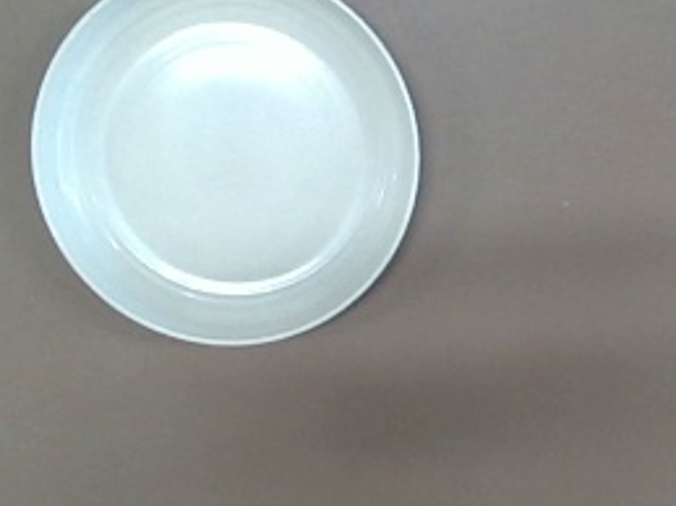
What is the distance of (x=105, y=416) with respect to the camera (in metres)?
0.578

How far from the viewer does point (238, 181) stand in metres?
0.544

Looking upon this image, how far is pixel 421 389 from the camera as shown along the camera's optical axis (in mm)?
562

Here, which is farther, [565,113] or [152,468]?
[152,468]

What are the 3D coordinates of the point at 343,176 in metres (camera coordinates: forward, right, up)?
(0.539, 0.004, 0.041)

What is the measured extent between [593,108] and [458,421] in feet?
0.616

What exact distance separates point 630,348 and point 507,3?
0.199 m

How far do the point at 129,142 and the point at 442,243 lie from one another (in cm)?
17.5

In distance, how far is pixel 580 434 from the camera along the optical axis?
55.9cm

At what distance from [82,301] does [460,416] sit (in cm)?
21.8

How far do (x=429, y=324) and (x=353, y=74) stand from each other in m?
0.142

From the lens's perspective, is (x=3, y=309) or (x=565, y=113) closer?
(x=565, y=113)

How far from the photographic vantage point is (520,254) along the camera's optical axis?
1.785 ft

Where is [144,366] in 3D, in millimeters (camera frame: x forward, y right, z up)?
(571, -106, -62)

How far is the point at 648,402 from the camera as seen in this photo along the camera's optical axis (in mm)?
553

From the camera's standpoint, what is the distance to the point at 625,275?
54.2cm

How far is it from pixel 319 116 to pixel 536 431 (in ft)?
0.694

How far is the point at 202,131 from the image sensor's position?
541mm

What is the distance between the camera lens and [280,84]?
0.534 meters

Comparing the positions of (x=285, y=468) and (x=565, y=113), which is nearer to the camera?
(x=565, y=113)

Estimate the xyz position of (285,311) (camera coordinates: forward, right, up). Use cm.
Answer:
(54.2, -2.7, -3.1)
